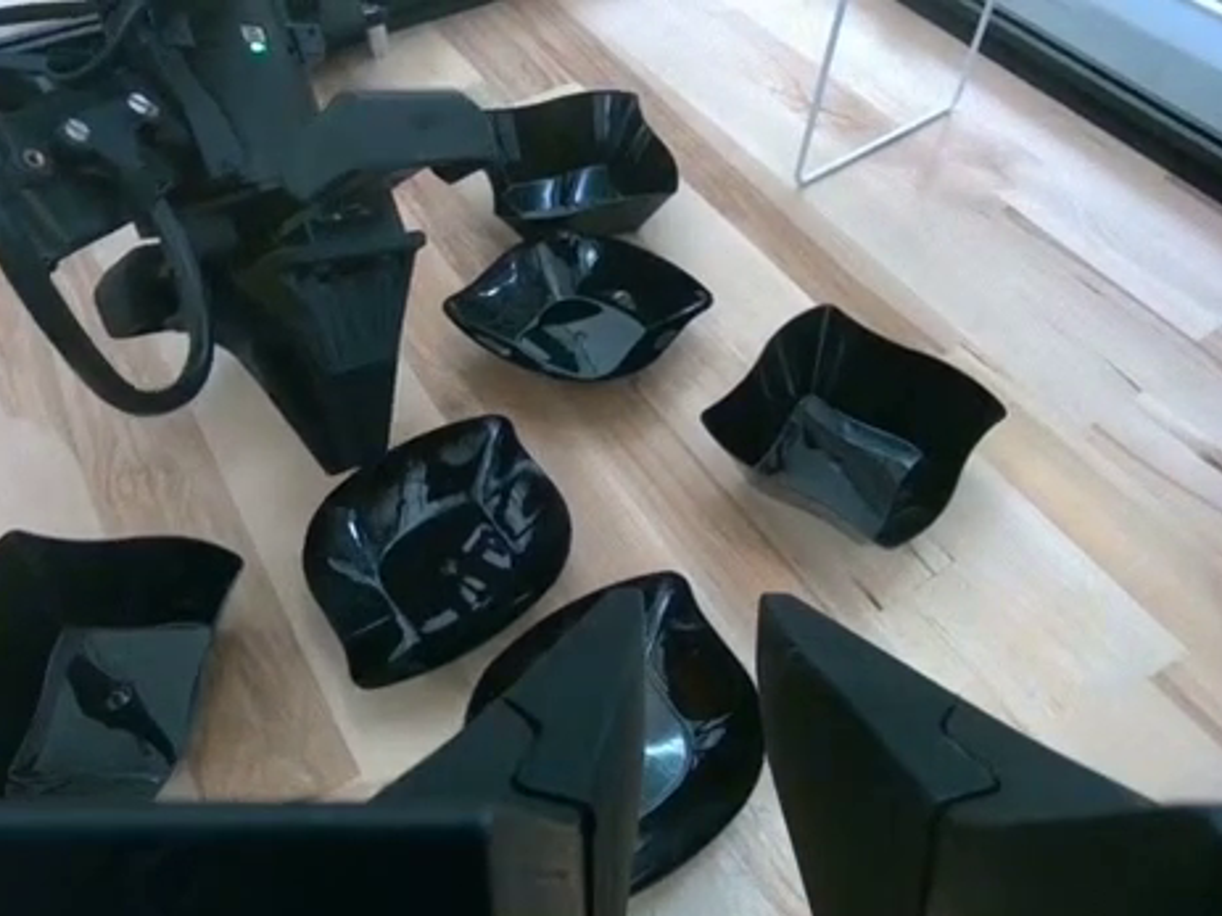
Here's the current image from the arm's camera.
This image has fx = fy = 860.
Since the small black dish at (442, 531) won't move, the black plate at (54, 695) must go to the right in the image to meet it.
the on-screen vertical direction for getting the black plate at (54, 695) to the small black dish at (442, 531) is up
